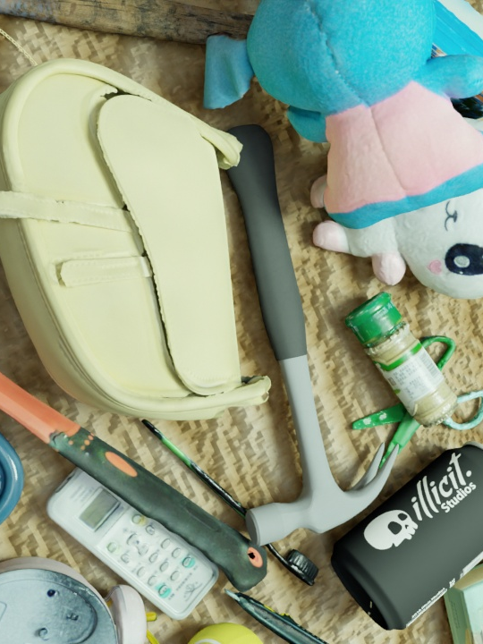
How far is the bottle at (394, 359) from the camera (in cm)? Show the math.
Edges: (363, 303), (445, 419)
True size ≈ 11.2 cm
Apparent size = √((445 - 363)² + (419 - 303)²) = 142 px
Focal length ≈ 820 px
Distance = focal length × true size / apparent size = 820 × 11.2 / 142 = 64.7 cm
